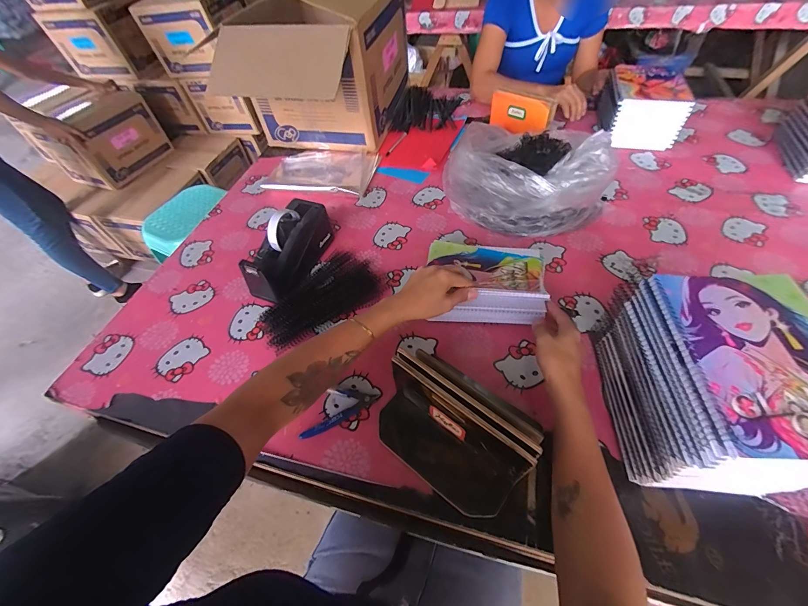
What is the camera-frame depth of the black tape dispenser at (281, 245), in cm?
65.9
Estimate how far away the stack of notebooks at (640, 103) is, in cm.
87.2
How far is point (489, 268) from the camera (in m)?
0.57
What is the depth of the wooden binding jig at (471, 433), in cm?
44.1
